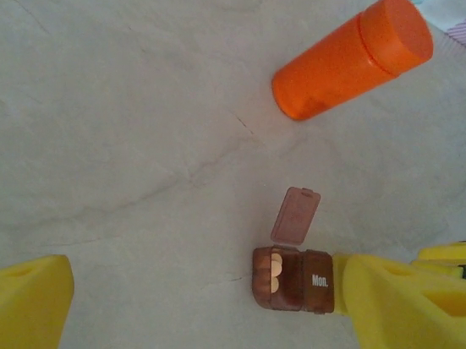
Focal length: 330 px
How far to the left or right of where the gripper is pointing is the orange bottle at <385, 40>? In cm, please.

11.1 cm to the right

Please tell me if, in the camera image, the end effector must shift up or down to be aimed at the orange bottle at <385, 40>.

Up

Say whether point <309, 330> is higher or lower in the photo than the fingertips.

Lower

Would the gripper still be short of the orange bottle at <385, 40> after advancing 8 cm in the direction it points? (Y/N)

Y

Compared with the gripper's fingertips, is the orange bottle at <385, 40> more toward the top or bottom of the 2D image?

Top

